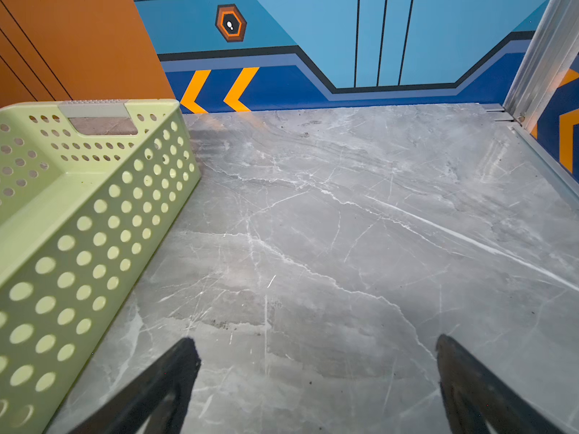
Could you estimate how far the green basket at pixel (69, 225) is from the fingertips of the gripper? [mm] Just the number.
166
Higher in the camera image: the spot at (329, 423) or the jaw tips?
the jaw tips
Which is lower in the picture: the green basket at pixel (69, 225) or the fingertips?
the fingertips
